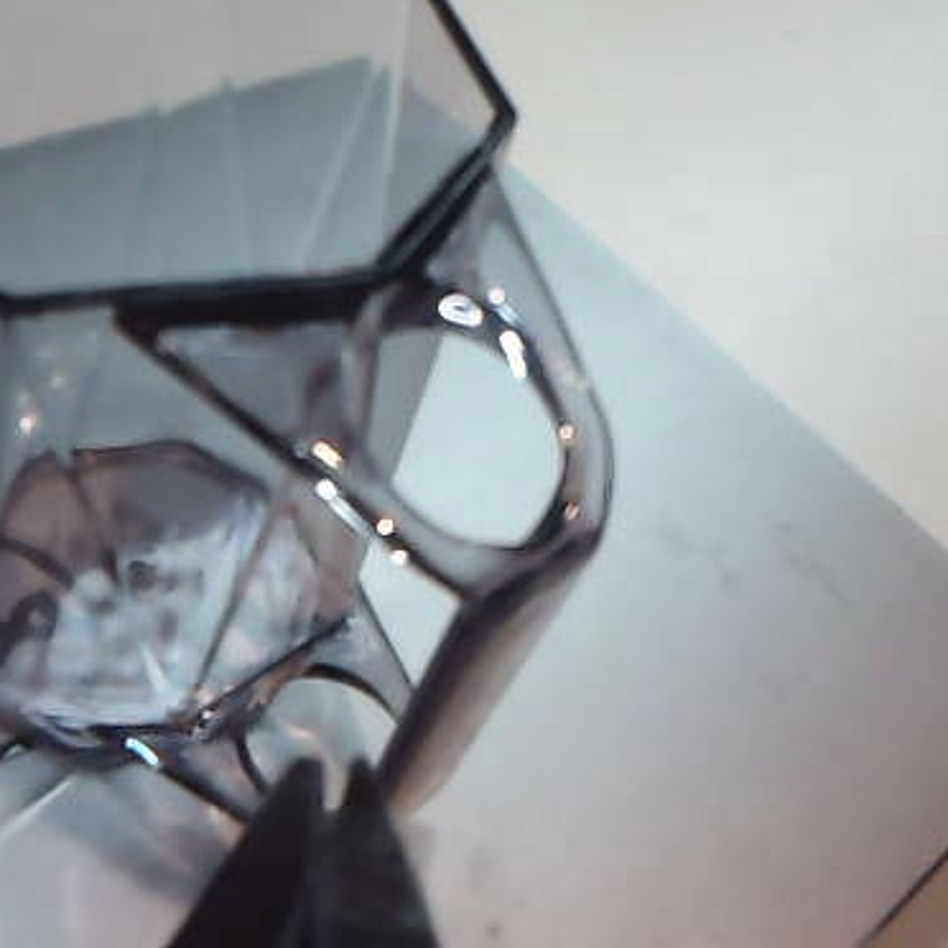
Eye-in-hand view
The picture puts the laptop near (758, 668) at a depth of 8.0 in.
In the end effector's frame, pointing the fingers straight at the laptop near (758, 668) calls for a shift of 2.5 in right and 2.8 in down.
